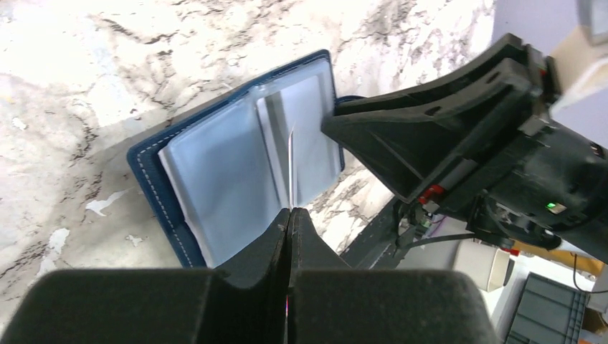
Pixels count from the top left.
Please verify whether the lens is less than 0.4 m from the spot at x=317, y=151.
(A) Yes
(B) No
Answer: A
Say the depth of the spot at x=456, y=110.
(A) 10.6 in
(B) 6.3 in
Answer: B
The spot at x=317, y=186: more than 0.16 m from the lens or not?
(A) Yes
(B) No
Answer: A
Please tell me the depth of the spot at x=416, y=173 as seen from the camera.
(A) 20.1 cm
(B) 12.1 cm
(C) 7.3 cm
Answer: A
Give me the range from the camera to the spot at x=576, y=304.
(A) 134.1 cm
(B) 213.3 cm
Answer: B
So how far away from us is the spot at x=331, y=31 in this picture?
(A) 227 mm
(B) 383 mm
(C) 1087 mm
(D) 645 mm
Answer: A
